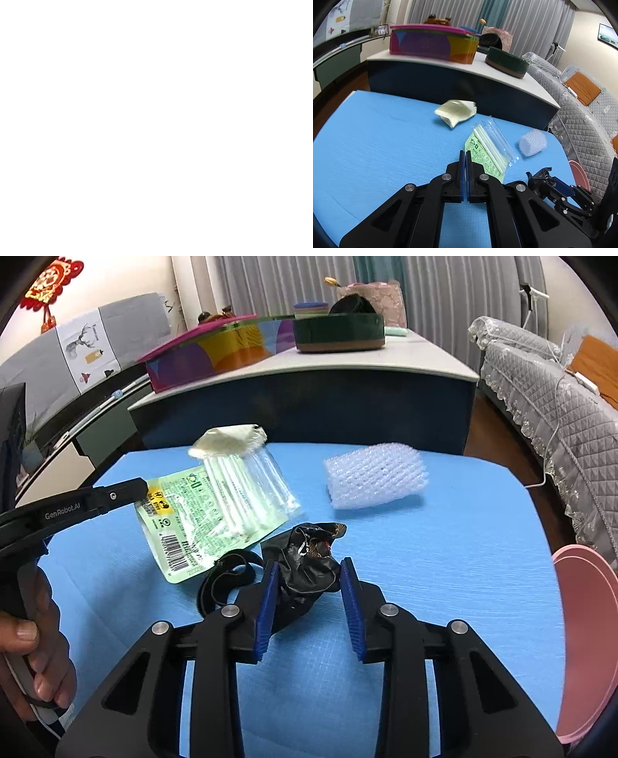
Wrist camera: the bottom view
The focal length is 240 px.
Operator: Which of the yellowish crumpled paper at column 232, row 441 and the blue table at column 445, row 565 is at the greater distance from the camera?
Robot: The yellowish crumpled paper
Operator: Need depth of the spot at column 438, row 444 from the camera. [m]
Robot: 0.25 metres
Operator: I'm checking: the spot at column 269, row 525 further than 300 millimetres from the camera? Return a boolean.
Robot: False
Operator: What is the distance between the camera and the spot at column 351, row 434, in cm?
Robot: 27 centimetres
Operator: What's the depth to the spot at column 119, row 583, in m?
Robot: 0.18 metres
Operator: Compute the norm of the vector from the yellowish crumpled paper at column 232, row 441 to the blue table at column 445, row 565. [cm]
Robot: 26 centimetres
